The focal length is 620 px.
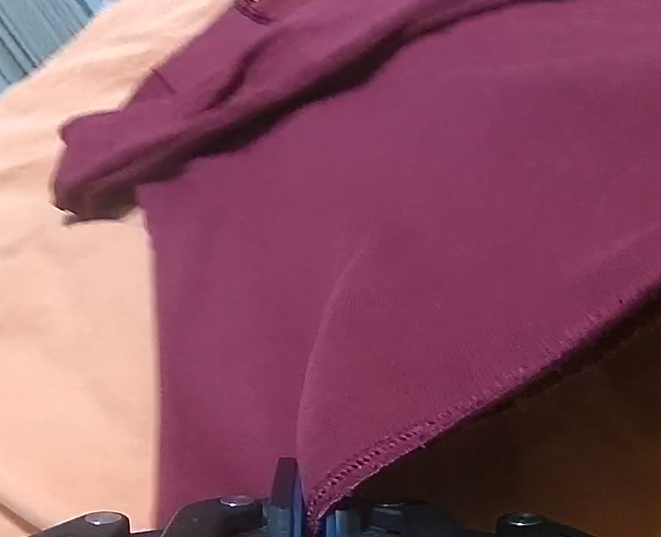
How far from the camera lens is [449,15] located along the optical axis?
0.380 metres

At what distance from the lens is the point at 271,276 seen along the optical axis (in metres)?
0.265

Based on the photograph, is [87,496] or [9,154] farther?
[9,154]

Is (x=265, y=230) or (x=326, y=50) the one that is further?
(x=326, y=50)

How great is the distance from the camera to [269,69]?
16.10 inches

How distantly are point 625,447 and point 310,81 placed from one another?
286mm

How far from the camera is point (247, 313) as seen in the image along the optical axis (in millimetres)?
257

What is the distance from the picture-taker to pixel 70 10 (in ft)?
7.739

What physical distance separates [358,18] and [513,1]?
4.17 inches

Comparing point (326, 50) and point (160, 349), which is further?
point (326, 50)

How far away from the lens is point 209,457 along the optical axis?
0.204 metres

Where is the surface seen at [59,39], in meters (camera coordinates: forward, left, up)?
(2.411, 1.156, 1.017)

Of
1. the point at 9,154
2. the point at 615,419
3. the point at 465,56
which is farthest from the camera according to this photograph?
the point at 9,154

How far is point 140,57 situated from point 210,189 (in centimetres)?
26.3

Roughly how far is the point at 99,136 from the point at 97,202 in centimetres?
5.9

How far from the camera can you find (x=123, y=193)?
1.270 ft

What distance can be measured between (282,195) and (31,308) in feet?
0.541

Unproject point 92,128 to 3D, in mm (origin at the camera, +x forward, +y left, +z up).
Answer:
(432, 174, 106)

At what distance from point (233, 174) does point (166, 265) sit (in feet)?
0.237

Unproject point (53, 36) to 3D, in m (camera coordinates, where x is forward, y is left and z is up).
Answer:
(2.399, 1.180, 1.032)

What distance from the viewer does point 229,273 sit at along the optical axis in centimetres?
28.3

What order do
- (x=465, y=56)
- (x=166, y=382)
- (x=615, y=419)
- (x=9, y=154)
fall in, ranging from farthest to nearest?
(x=9, y=154), (x=465, y=56), (x=166, y=382), (x=615, y=419)

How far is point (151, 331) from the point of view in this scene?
0.282 metres
